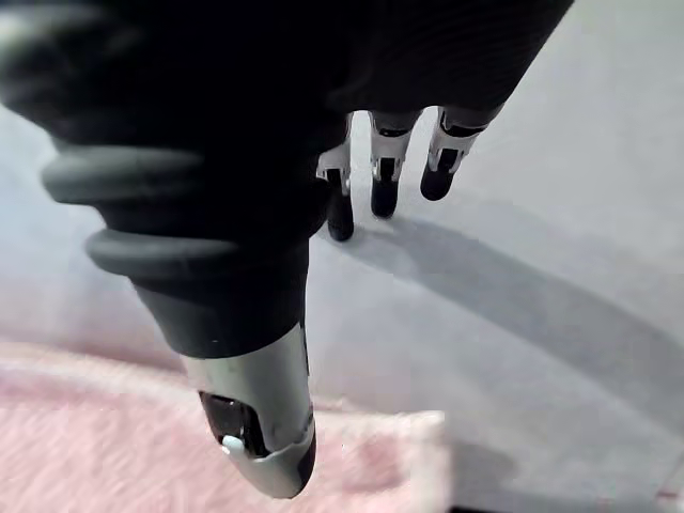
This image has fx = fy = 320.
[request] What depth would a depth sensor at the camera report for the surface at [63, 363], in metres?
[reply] 0.18 m
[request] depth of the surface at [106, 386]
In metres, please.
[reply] 0.19 m
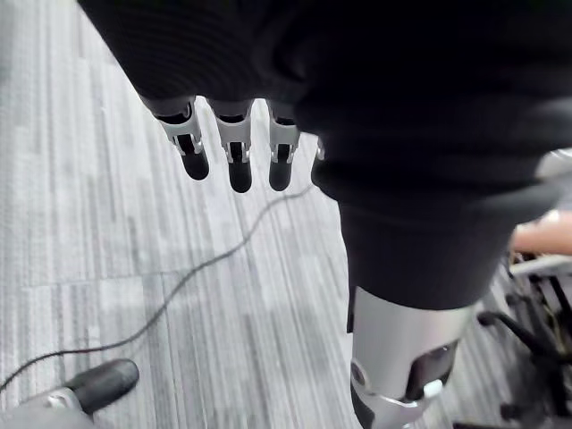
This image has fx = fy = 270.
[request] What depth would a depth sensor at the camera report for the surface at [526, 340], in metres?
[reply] 1.06 m
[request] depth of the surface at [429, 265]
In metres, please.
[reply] 0.07 m
